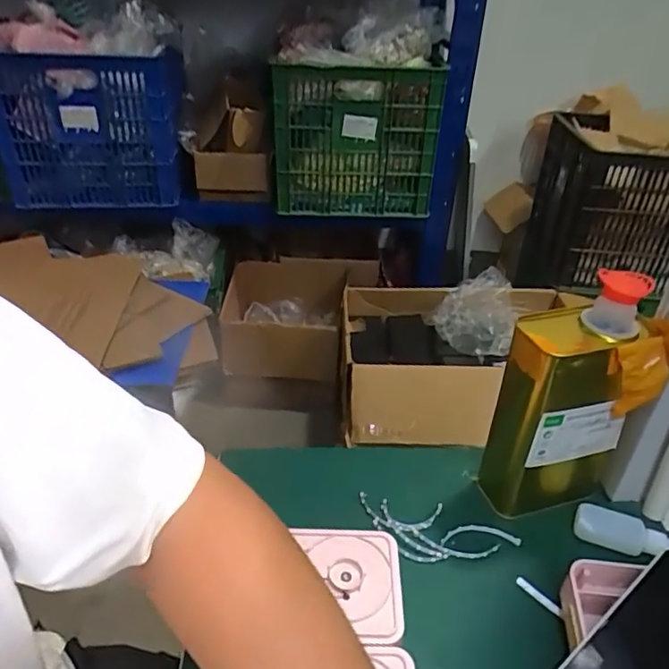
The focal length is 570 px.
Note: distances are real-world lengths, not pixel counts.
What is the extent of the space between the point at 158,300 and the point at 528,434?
1.032 m

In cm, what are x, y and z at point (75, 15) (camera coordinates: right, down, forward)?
(-66.7, -82.2, 145.7)

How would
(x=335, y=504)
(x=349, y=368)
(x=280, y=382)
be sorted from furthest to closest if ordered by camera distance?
(x=280, y=382), (x=349, y=368), (x=335, y=504)

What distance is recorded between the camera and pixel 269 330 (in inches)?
63.74

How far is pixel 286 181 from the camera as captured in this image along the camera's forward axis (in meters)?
1.508

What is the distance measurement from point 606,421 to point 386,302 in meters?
1.125

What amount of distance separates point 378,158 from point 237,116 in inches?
14.87

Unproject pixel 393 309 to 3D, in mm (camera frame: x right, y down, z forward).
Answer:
(168, -73, 1625)

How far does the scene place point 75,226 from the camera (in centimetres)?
178.5

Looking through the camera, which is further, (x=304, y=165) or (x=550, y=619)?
(x=304, y=165)

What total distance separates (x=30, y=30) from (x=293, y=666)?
155.7 cm

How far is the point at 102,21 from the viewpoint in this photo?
141.4 centimetres

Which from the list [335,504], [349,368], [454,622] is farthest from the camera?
[349,368]

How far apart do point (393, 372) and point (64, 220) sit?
1138 millimetres

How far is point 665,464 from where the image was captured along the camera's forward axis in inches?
20.63

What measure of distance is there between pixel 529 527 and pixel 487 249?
178.4cm

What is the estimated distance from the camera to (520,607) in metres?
0.492

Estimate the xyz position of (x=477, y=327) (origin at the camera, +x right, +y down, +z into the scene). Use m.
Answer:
(0.367, -0.017, 1.453)

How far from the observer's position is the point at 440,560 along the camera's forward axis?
0.514 meters

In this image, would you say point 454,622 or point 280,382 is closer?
point 454,622

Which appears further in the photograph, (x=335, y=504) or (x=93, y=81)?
(x=93, y=81)

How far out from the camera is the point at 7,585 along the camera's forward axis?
12.44 inches

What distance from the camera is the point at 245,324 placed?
5.351ft
